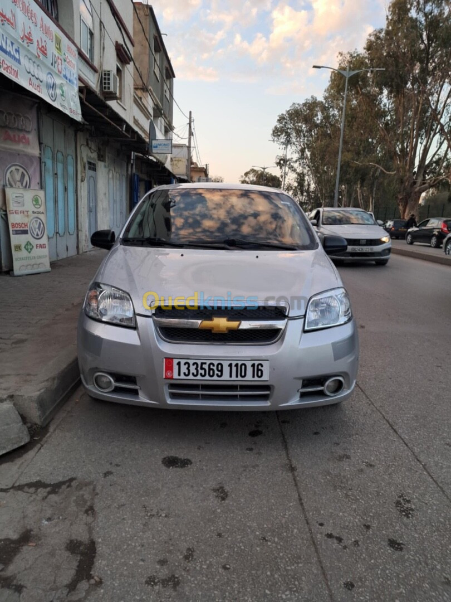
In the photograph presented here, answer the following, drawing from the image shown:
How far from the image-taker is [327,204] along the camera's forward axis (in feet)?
170

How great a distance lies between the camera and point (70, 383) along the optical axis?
3.55 metres

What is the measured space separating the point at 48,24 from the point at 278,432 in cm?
745

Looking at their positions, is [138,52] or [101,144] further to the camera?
[138,52]

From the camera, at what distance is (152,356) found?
2.52 metres

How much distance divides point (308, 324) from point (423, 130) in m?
32.8

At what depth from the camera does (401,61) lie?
2759 centimetres

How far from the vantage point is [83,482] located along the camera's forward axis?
92.7 inches

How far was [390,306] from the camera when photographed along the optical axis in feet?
23.9

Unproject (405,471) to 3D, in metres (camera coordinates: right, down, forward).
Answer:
(1.03, 0.98, 2.53)

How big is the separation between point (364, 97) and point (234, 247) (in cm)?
3316

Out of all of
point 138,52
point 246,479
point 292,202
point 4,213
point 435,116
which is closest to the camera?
point 246,479

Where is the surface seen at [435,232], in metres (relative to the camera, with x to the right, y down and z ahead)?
(10.41, -3.40, 21.83)

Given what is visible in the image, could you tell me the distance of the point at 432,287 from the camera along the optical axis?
31.2ft

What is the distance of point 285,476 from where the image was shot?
8.09ft

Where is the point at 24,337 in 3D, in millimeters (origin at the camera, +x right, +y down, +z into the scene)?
(-1978, 359, 4344)

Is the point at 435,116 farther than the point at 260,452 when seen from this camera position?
Yes

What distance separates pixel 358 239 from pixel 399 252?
761 cm

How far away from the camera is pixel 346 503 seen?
7.38ft

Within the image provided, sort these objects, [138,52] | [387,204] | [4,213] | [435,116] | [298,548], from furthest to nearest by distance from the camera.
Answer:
[387,204] → [435,116] → [138,52] → [4,213] → [298,548]

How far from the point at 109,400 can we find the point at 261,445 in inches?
39.2

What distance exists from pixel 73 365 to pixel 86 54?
33.9 ft

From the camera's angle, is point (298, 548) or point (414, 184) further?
point (414, 184)
